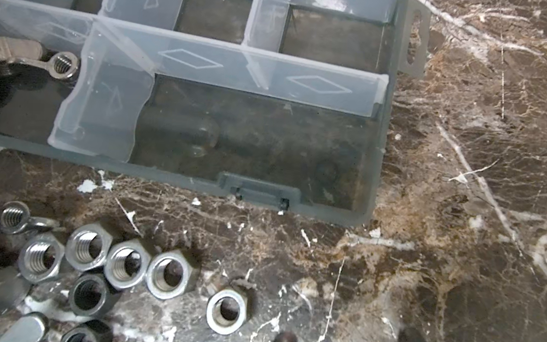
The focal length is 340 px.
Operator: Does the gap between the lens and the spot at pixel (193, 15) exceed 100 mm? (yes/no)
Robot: Yes
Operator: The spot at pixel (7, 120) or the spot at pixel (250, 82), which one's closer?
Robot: The spot at pixel (250, 82)
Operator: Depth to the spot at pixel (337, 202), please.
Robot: 202 mm
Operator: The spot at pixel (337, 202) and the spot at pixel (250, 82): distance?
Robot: 86 mm
